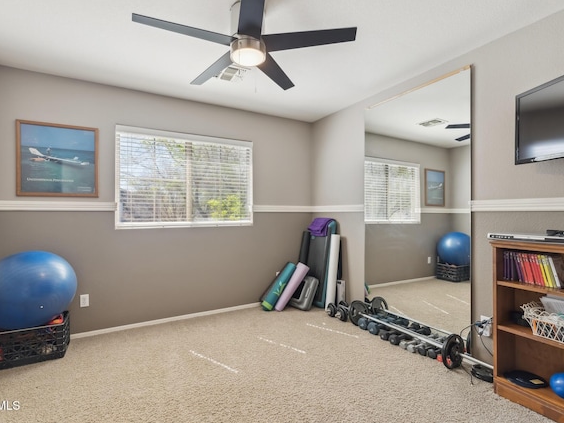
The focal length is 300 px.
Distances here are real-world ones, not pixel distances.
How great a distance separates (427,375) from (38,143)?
3.92m

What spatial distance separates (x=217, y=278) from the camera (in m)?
3.72

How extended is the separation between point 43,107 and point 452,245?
4051mm

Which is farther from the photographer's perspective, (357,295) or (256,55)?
(357,295)

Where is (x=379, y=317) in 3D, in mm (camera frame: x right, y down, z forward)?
(1048, 1148, 3319)

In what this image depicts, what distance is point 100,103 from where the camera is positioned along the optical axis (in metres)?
3.06

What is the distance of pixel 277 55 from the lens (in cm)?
265

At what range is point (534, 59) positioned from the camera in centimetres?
223

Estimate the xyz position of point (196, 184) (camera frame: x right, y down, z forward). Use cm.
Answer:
(-105, -33, 363)

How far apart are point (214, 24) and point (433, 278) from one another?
117 inches

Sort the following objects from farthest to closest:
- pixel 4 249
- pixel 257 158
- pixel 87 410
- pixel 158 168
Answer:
pixel 257 158 → pixel 158 168 → pixel 4 249 → pixel 87 410

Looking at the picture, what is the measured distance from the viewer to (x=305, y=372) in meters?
2.33

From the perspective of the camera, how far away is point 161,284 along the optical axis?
3357 millimetres

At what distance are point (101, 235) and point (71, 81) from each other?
1573 millimetres

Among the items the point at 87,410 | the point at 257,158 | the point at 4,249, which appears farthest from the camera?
the point at 257,158

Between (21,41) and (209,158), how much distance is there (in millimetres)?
1966

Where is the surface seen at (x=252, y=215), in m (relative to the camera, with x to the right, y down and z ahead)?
(-0.40, 0.05, 4.00)

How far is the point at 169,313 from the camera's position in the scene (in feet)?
11.2

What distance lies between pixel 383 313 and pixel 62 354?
3143 mm

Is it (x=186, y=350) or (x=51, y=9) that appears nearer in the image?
(x=51, y=9)

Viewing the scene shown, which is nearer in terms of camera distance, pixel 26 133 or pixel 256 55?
pixel 256 55

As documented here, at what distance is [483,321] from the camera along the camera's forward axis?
8.21ft

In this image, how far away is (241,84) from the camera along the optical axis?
315 cm
